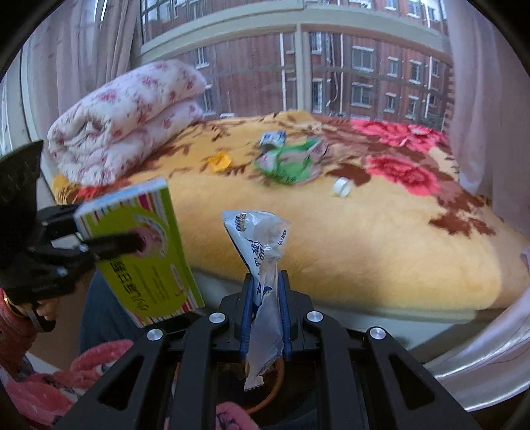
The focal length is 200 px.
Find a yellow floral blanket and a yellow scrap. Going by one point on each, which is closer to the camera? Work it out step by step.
Yellow floral blanket: at (364, 238), depth ≈ 24.0 cm
Yellow scrap: at (219, 161), depth ≈ 44.1 cm
Comparison: 24.0 < 44.1
Closer to the camera: yellow floral blanket
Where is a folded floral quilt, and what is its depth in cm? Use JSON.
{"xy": [123, 119], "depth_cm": 39.1}
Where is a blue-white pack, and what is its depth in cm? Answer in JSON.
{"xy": [272, 138], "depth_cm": 43.1}
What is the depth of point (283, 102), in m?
0.777
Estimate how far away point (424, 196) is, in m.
0.341
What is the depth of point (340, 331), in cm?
6.8
